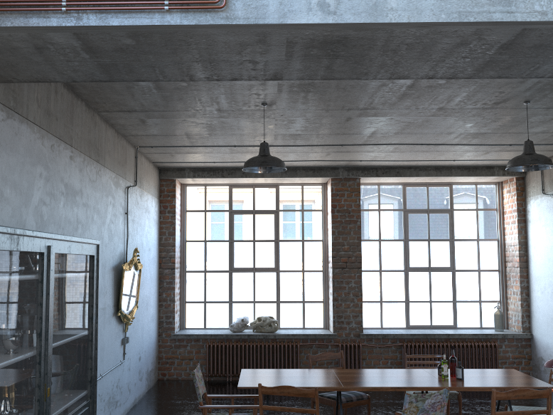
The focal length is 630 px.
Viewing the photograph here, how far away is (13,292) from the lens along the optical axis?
348cm

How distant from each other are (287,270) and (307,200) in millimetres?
1455

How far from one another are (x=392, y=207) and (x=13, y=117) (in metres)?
8.92

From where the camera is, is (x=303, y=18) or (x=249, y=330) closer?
(x=303, y=18)

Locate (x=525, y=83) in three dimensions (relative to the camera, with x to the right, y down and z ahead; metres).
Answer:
(2.51, -1.25, 6.45)

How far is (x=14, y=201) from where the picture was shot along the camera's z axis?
4913mm

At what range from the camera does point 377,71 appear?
442 cm

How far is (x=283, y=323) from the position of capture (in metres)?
12.4

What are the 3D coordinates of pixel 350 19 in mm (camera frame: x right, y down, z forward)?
(413, -1045, 3524)

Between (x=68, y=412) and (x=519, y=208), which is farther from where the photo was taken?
(x=519, y=208)

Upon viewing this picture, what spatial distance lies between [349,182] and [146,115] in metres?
5.22

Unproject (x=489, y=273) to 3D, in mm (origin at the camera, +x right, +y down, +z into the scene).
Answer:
(4178, 1299, 12548)

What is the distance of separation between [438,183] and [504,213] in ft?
4.52

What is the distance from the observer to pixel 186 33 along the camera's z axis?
3636 millimetres

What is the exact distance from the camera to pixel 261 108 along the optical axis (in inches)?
289

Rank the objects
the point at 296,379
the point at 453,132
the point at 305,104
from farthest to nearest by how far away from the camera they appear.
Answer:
the point at 453,132, the point at 305,104, the point at 296,379

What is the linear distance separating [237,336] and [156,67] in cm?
794

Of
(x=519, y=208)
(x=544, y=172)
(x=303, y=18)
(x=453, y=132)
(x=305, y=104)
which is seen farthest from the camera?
(x=519, y=208)

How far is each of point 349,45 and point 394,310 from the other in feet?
30.4

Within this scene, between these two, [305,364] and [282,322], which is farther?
[282,322]

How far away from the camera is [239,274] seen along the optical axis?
1246cm

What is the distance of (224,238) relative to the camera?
12.5 meters

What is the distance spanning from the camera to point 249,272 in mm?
12468
